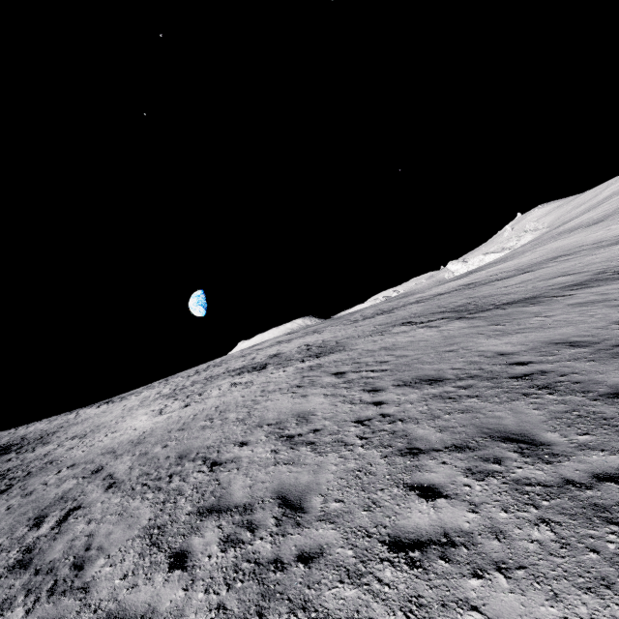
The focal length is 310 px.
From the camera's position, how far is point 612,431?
4883 millimetres

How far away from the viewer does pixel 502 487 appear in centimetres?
440

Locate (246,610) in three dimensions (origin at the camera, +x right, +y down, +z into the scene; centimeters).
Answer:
(-77, 364, 374)

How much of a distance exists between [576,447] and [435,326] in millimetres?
13499

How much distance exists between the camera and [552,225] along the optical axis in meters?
77.2

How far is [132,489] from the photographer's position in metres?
8.46

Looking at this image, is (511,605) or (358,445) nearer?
(511,605)

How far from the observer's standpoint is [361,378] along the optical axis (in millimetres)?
11938

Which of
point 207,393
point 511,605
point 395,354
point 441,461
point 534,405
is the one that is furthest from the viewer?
point 207,393

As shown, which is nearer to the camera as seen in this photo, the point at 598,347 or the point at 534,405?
the point at 534,405

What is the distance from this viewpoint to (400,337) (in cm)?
1789

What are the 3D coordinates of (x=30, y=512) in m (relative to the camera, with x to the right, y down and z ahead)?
(-8.60, 6.25, 9.54)

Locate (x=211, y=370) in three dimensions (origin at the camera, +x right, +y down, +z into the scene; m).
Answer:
(-13.21, 8.27, 41.66)

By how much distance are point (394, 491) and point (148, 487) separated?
6.76 metres

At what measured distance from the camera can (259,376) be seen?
2047 cm

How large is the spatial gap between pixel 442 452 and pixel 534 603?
2.78 m

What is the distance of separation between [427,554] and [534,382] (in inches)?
214

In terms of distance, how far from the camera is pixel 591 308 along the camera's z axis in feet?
39.8

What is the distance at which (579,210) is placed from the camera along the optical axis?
240 feet

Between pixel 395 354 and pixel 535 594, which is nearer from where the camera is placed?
pixel 535 594

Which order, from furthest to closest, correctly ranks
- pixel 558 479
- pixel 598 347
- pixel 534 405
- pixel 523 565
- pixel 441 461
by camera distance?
pixel 598 347 → pixel 534 405 → pixel 441 461 → pixel 558 479 → pixel 523 565

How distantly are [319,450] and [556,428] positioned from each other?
15.2 ft

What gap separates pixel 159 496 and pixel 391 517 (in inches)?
233
